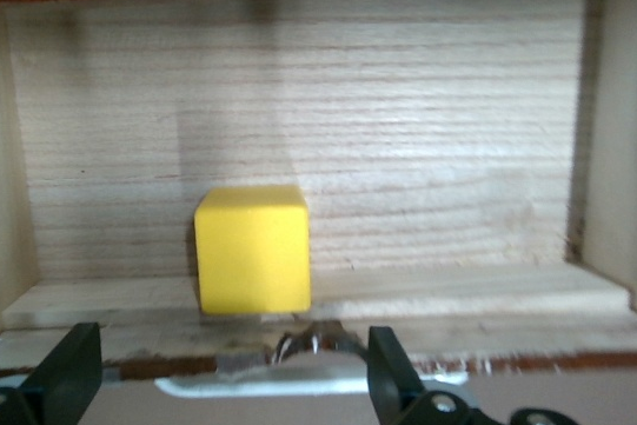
Robot, is the drawer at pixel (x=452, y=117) under 3 inches from your finger tips?
[A] Yes
[B] No
-> B
sideways + vertical offset from gripper axis to the yellow block
[A] right by 0.1 inches, down by 1.2 inches
[B] right by 0.1 inches, up by 1.2 inches
-> B
How far should the end effector advance along its axis to be level with the yellow block?
[A] 0.4 inches
[B] 1.4 inches
[C] 0.2 inches
[D] 0.7 inches
-> B
